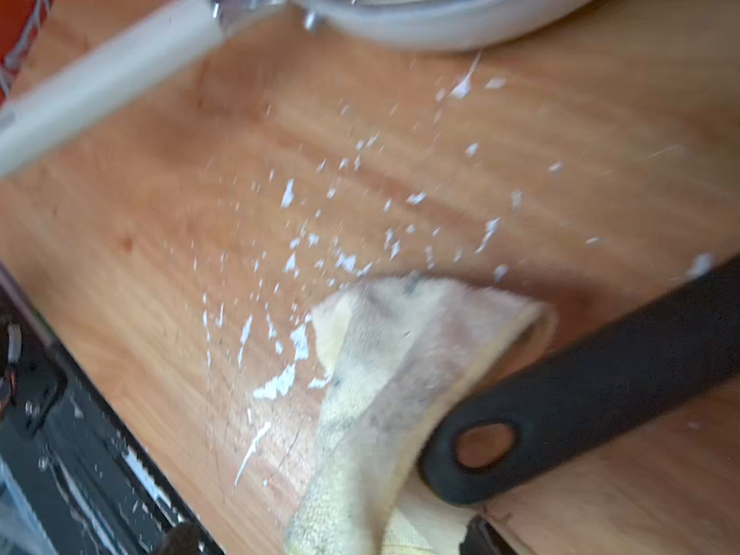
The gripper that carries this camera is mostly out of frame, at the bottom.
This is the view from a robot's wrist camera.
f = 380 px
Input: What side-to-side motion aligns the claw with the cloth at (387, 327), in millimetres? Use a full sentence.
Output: The sideways correction needed to align the end effector with the cloth at (387, 327) is 29 millimetres right.
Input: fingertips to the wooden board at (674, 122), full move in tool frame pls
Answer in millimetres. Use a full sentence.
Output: The fingertips will meet the wooden board at (674, 122) after a gripper-frame move of 186 millimetres right, 90 millimetres up and 169 millimetres forward.
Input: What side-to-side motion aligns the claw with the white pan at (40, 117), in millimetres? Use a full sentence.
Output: The sideways correction needed to align the end effector with the white pan at (40, 117) is 189 millimetres left.
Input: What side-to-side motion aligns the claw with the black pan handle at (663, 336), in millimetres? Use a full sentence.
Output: The sideways correction needed to align the end effector with the black pan handle at (663, 336) is 94 millimetres right.
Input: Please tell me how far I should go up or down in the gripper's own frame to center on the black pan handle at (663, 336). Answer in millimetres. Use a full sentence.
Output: In the gripper frame, the vertical correction needed to align with the black pan handle at (663, 336) is 37 millimetres up.
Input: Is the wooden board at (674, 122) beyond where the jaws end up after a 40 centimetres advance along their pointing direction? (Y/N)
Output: N
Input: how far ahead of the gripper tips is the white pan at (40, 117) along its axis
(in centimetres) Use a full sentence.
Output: Along where the gripper points, the separation between its tips and the white pan at (40, 117) is 20.6 centimetres.
